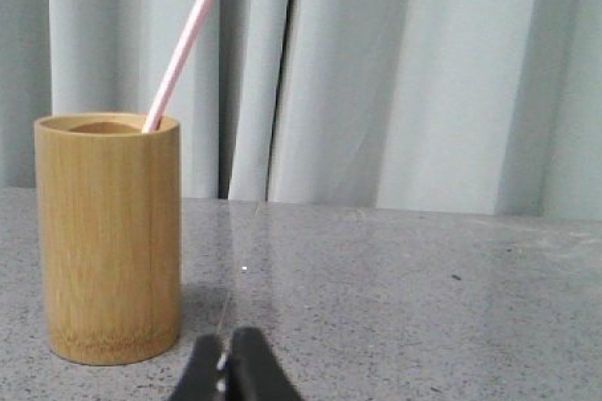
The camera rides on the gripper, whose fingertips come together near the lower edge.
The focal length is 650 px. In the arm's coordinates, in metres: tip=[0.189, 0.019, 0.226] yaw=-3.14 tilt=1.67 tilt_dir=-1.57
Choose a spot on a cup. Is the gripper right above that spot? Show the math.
Cup: at (106, 177)
Going straight down, the gripper lands: below the picture
Offset right in the picture ~ -0.066 m
Offset up in the picture ~ 0.213 m
Picture right, in the arm's axes = (cos(yaw), sin(yaw)) = (cos(-3.14), sin(-3.14)) = (-1.000, -0.002)
Picture up, in the arm's axes = (-sin(yaw), cos(yaw)) = (0.002, -1.000)
Move = offset right * picture right + offset up * picture up = -0.066 * (-1.000, -0.002) + 0.213 * (0.002, -1.000) = (0.066, -0.213) m
Goal = tip + move = (0.189, 0.019) + (0.066, -0.213) = (0.255, -0.194) m
Distance to move = sqrt(0.066**2 + (-0.213)**2) = 0.223 m
Lined up (within 0.02 m)? 0.223 >= 0.02, so no
